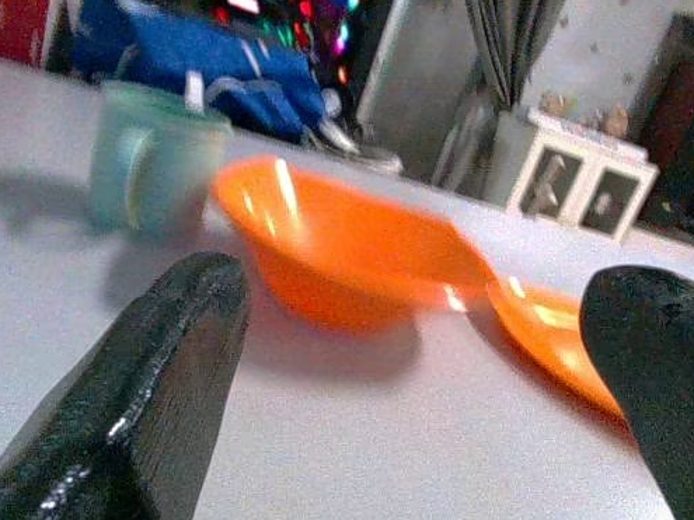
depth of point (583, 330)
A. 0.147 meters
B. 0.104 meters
B

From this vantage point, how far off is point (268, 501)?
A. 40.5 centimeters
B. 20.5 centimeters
B

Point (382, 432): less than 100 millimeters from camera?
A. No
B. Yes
A

